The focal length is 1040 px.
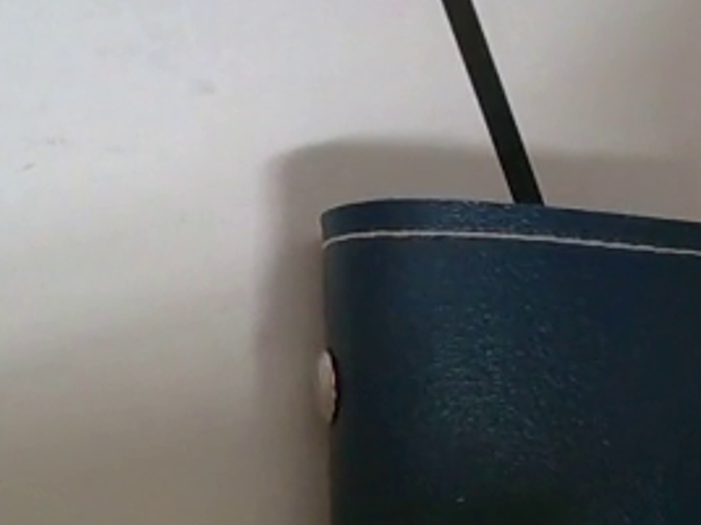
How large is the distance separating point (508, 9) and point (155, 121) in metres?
0.04

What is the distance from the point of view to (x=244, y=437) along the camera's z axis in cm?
9.3

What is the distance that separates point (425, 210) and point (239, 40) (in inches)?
0.99

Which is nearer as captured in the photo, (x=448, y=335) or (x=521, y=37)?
(x=448, y=335)

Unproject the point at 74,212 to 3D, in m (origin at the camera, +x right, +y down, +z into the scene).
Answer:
(-0.023, -0.004, 0.090)

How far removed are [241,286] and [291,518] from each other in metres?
0.02

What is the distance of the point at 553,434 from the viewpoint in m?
0.09

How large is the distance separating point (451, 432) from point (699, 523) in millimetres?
27

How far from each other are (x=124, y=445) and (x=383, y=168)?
3.7 centimetres

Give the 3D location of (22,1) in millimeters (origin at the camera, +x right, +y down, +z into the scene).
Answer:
(-27, -22, 91)

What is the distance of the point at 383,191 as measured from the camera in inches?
4.07

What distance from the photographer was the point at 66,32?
0.09m

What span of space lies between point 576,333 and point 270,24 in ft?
0.13

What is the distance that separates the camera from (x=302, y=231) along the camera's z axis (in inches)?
3.89

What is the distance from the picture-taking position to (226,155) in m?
0.10

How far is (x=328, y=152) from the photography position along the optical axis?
10.1 centimetres

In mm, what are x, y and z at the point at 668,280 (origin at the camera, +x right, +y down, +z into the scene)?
(30, 2, 97)

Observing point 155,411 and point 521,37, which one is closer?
point 155,411

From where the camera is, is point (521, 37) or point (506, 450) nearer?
point (506, 450)

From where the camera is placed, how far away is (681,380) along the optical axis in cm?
9.5

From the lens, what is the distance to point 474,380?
87 millimetres
